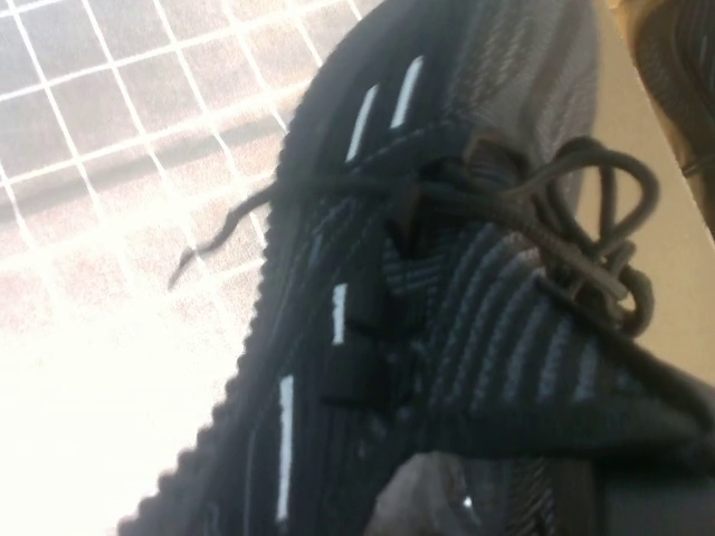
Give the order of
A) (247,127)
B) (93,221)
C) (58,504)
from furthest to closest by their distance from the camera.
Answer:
(247,127), (93,221), (58,504)

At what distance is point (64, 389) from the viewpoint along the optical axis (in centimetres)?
36.0

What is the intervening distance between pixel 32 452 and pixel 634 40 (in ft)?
1.498

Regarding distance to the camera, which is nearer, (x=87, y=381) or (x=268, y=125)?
(x=87, y=381)

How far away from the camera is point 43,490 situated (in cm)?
34.9

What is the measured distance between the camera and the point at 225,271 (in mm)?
390

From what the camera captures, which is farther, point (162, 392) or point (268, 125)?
point (268, 125)

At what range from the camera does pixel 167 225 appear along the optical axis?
1.269ft

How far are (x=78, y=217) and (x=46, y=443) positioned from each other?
123 millimetres

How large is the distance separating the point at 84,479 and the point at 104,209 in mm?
146

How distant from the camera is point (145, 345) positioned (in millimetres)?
373

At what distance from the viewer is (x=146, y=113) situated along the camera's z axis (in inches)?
15.58

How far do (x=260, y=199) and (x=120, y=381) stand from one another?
131 millimetres

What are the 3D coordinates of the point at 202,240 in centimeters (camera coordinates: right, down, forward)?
(-8.4, -2.0, 39.0)

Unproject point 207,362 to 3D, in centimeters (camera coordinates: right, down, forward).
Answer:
(-7.9, 4.9, 37.9)

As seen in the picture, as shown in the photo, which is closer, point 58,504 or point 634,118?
point 58,504

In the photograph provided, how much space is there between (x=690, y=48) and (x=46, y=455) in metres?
0.461

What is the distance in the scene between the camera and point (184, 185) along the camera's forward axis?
0.393 metres

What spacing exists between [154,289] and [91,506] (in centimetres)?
11.8

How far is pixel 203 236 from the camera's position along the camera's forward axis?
0.391 metres

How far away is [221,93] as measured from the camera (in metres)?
0.409

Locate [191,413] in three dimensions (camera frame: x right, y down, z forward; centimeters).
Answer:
(-8.6, 7.6, 37.3)

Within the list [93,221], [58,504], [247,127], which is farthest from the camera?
[247,127]
